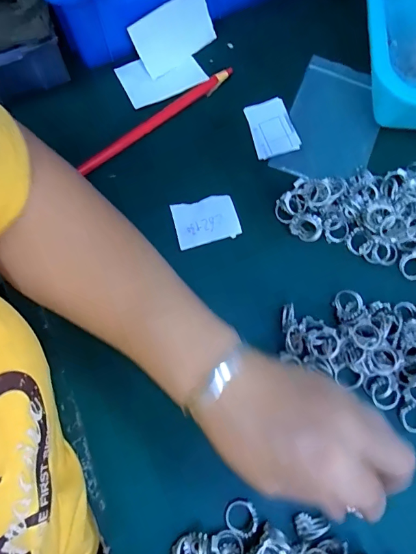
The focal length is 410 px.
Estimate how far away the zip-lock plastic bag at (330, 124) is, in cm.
36.5
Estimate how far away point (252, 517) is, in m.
0.274
